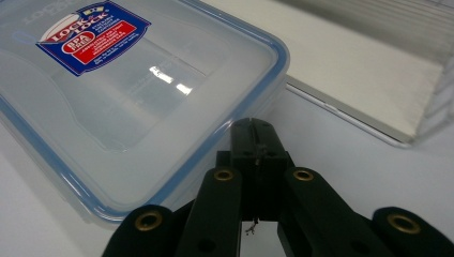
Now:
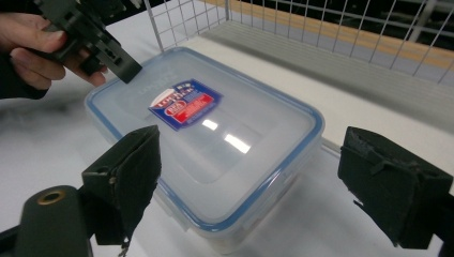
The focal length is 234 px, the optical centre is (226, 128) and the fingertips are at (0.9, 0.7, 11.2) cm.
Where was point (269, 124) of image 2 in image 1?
[216, 59]
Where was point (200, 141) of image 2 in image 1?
[115, 89]
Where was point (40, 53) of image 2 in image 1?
out of view
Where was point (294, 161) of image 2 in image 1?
[252, 106]
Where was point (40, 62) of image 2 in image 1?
out of view
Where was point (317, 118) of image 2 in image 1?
[279, 50]
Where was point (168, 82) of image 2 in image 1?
[71, 6]
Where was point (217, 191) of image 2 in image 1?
[138, 159]
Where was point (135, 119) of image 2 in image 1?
[18, 61]
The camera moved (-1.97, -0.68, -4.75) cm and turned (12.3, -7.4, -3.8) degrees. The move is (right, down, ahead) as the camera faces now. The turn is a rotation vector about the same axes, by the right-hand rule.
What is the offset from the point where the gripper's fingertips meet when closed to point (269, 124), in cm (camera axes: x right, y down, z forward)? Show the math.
Match in image 1: (216, 59)
Lens distortion: small
Without the rotation = (216, 59) rotated by (-12.3, 7.4, 3.8) degrees = (249, 111)
Parallax in x = 249 - 269 = -20 px
Pixels from centre = 249 - 226 = 23 px
Depth = (focal length * move right - pixels from centre * move ahead) / parallax = (234 * (-1.97) - 23 * (-4.75)) / (-20) = (-460.98 - (-109.25)) / (-20) = -351.73 / (-20) = 17.6 cm
Right of the camera = (x - centre x) * depth / focal length = (269 - 226) * 17.6 / 234 = 3.2 cm
Down from the camera = (y - centre y) * depth / focal length = (124 - 128) * 17.6 / 234 = -0.3 cm
From the fingertips = (right, down, depth) - fingertips = (3.2, -0.3, 17.6) - (0.9, 0.7, 11.2) = (2.3, -1.0, 6.4) cm
Between the fingers? no
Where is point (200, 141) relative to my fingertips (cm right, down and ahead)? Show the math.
Match in image 1: (115, 89)
Lens distortion: small
Without the rotation = (115, 89) rotated by (-12.3, 7.4, 3.8) degrees = (152, 134)
Parallax in x = 152 - 200 = -48 px
Pixels from centre = 152 - 226 = -74 px
Depth = (focal length * move right - pixels from centre * move ahead) / parallax = (234 * (-1.97) - (-74) * (-4.75)) / (-48) = (-460.98 - 351.5) / (-48) = -812.48 / (-48) = 16.9 cm
Right of the camera = (x - centre x) * depth / focal length = (200 - 226) * 16.9 / 234 = -1.9 cm
Down from the camera = (y - centre y) * depth / focal length = (141 - 128) * 16.9 / 234 = 0.9 cm
From the fingertips = (right, down, depth) - fingertips = (-1.9, 0.9, 16.9) - (0.9, 0.7, 11.2) = (-2.8, 0.2, 5.7) cm
Between the fingers? no
